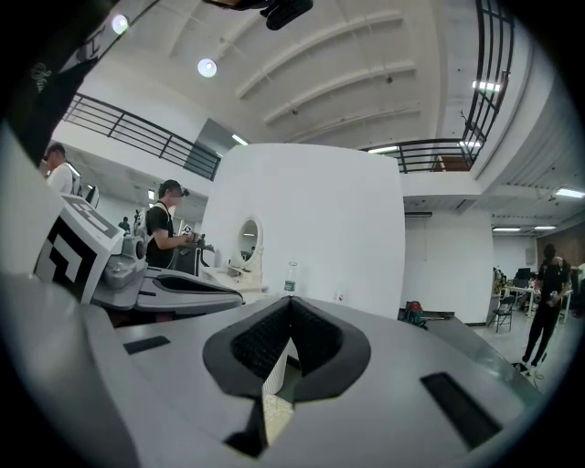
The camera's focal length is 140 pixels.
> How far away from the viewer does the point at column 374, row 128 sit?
376.7 centimetres.
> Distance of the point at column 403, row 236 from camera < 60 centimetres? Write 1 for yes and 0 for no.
0
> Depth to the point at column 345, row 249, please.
102.1 centimetres.
